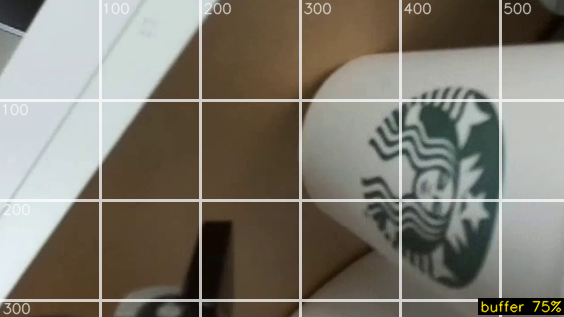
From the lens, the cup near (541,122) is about 5 inches away.
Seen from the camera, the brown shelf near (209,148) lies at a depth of 8 inches.
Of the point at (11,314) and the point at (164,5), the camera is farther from the point at (11,314).
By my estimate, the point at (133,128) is 7 inches from the camera.
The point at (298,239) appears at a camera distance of 11 inches.
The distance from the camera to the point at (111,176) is 8 inches.
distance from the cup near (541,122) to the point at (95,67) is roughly 5 inches
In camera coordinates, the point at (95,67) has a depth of 7 inches.
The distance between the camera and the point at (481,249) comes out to 6 inches.
